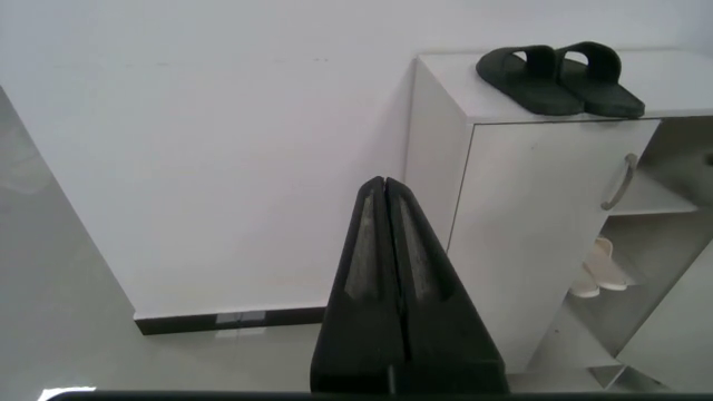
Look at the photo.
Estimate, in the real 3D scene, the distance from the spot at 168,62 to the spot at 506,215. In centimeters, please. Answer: That's roughly 43.5 cm.
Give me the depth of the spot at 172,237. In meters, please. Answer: 0.598 m, roughly.
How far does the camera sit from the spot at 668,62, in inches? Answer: It's roughly 17.7 in from the lens.
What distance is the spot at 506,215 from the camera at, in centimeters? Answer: Roughly 39.7 cm from the viewpoint.
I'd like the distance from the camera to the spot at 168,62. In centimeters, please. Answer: The spot at 168,62 sits about 43.8 cm away.
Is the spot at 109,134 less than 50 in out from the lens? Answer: yep
